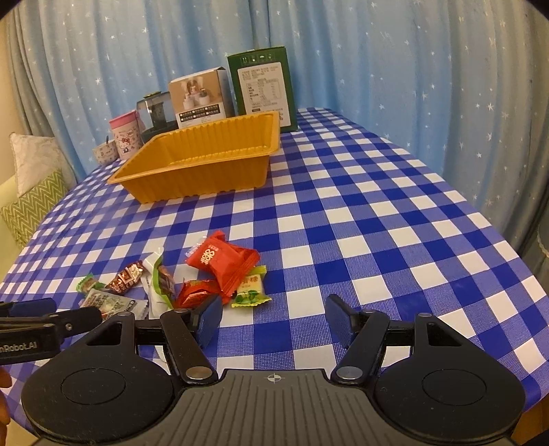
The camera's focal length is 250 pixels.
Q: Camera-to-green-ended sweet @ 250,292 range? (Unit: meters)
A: 0.203 metres.
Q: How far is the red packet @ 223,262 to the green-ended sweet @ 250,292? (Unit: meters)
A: 0.033 metres.
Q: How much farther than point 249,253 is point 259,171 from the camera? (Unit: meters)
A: 0.120 metres.
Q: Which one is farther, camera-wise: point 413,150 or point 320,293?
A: Point 413,150.
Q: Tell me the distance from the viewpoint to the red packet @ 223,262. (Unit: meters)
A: 0.209 metres.
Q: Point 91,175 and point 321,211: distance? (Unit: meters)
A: 0.723 metres.
